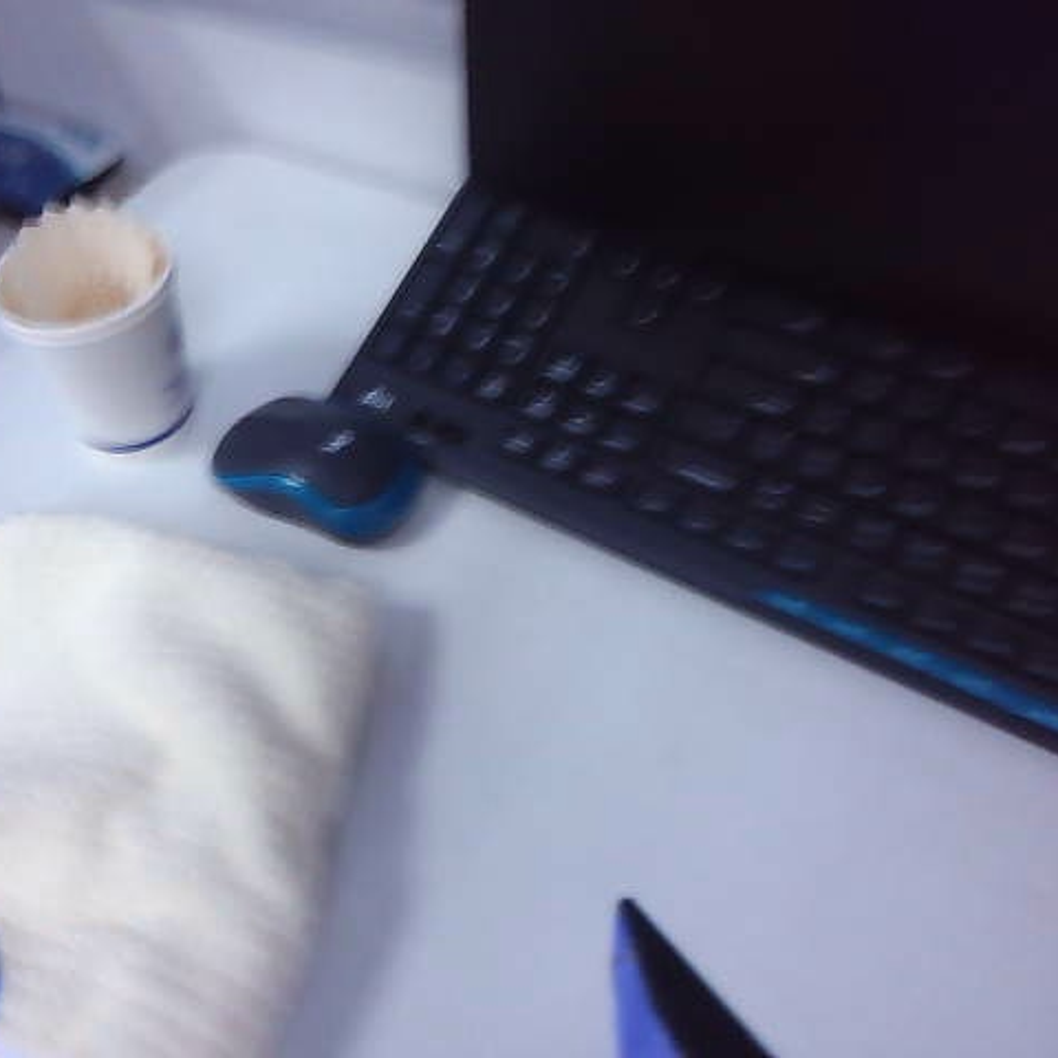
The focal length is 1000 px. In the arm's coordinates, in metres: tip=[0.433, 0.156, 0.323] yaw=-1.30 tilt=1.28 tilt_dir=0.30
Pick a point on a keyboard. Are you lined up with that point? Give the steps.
Keyboard: at (748, 474)
Where the gripper would land, going straight down: below the picture
Error right in the picture ≈ 0.121 m
Error up in the picture ≈ 0.247 m
Picture right, in the arm's axes = (cos(yaw), sin(yaw)) = (cos(-1.30), sin(-1.30)) = (0.267, -0.964)
Picture up, in the arm's axes = (-sin(yaw), cos(yaw)) = (0.964, 0.267)
Move = error right × picture right + error up × picture up = 0.121 × (0.267, -0.964) + 0.247 × (0.964, 0.267) = (0.270, -0.051) m
New position = tip + move = (0.433, 0.156) + (0.270, -0.051) = (0.703, 0.105) m
Length of the move = √(0.270² + (-0.051)²) = 0.275 m
Lined up (within 0.02 m)? 0.275 ≥ 0.02, so no
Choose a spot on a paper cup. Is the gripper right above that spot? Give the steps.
Paper cup: at (95, 331)
Where the gripper would land, going straight down: below the picture
Error right in the picture ≈ -0.131 m
Error up in the picture ≈ 0.279 m
Picture right, in the arm's axes = (cos(yaw), sin(yaw)) = (cos(-1.30), sin(-1.30)) = (0.267, -0.964)
Picture up, in the arm's axes = (-sin(yaw), cos(yaw)) = (0.964, 0.267)
Move = error right × picture right + error up × picture up = -0.131 × (0.267, -0.964) + 0.279 × (0.964, 0.267) = (0.234, 0.201) m
New position = tip + move = (0.433, 0.156) + (0.234, 0.201) = (0.667, 0.357) m
Length of the move = √(0.234² + 0.201²) = 0.308 m
Lined up (within 0.02 m)? 0.308 ≥ 0.02, so no
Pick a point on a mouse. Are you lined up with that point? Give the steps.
Mouse: at (318, 466)
Where the gripper would land, going straight down: below the picture
Error right in the picture ≈ -0.049 m
Error up in the picture ≈ 0.253 m
Picture right, in the arm's axes = (cos(yaw), sin(yaw)) = (cos(-1.30), sin(-1.30)) = (0.267, -0.964)
Picture up, in the arm's axes = (-sin(yaw), cos(yaw)) = (0.964, 0.267)
Move = error right × picture right + error up × picture up = -0.049 × (0.267, -0.964) + 0.253 × (0.964, 0.267) = (0.231, 0.115) m
New position = tip + move = (0.433, 0.156) + (0.231, 0.115) = (0.664, 0.271) m
Length of the move = √(0.231² + 0.115²) = 0.258 m
Lined up (within 0.02 m)? 0.258 ≥ 0.02, so no
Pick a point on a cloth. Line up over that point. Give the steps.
Cloth: at (95, 774)
Where the gripper would land, going straight down: below the picture
Error right in the picture ≈ -0.112 m
Error up in the picture ≈ 0.119 m
Picture right, in the arm's axes = (cos(yaw), sin(yaw)) = (cos(-1.30), sin(-1.30)) = (0.267, -0.964)
Picture up, in the arm's axes = (-sin(yaw), cos(yaw)) = (0.964, 0.267)
Move = error right × picture right + error up × picture up = -0.112 × (0.267, -0.964) + 0.119 × (0.964, 0.267) = (0.085, 0.140) m
New position = tip + move = (0.433, 0.156) + (0.085, 0.140) = (0.518, 0.296) m
Length of the move = √(0.085² + 0.140²) = 0.164 m
Already lined up (within 0.02 m)? 0.164 ≥ 0.02, so no
